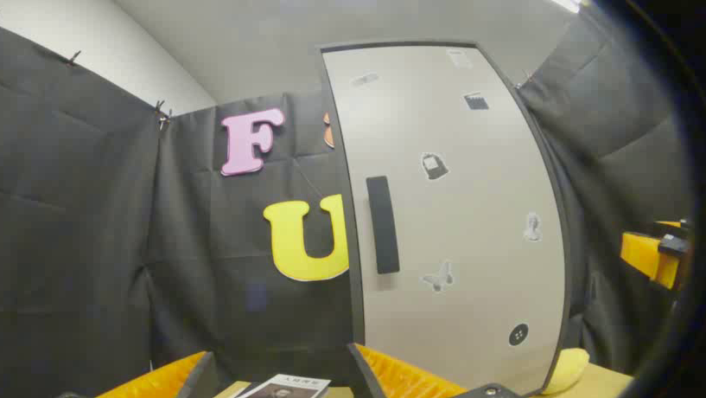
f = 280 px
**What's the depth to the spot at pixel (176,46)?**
69.1 inches

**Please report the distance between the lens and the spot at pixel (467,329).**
13.5 inches

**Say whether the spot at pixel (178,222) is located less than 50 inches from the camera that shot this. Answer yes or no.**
yes

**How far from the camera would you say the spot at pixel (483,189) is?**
16.7 inches

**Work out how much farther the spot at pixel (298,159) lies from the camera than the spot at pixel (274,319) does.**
9.0 inches

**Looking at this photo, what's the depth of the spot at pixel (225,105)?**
47.5 inches

